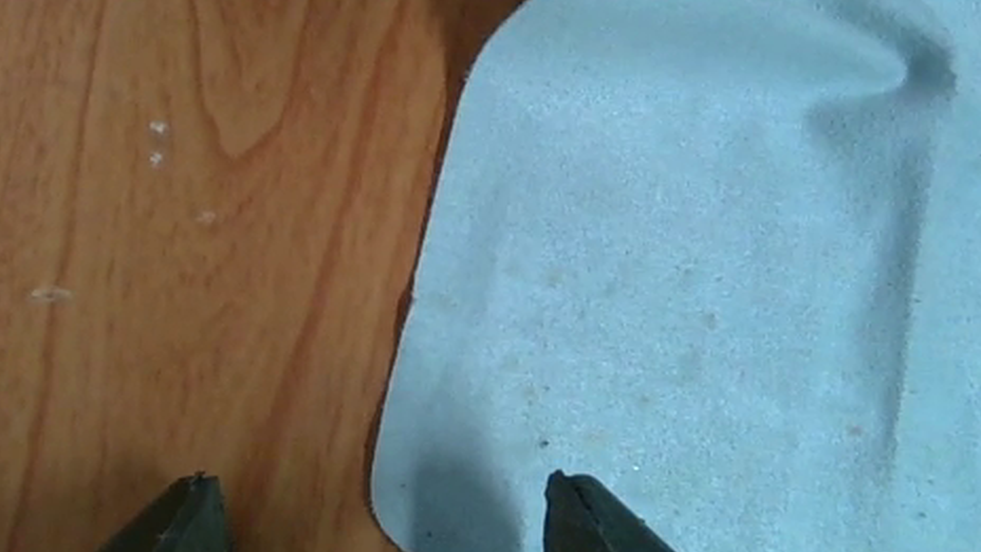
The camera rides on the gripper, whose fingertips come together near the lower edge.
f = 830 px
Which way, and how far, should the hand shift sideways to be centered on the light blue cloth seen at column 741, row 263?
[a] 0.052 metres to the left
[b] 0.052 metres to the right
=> b
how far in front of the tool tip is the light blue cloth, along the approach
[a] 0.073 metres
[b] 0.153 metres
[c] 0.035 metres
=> c
